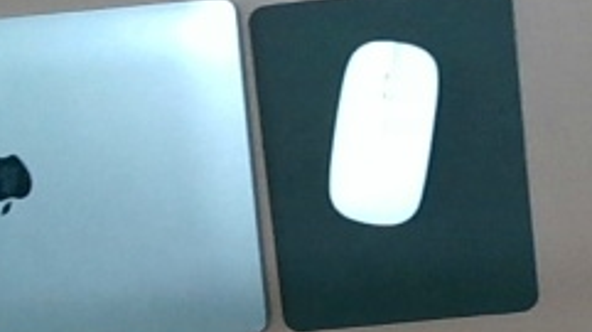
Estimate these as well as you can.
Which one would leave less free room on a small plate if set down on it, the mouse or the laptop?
the laptop

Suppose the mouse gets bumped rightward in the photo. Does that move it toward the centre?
no

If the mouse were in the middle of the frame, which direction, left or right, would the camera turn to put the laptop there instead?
left

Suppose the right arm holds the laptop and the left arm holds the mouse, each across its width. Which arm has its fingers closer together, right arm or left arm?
left arm

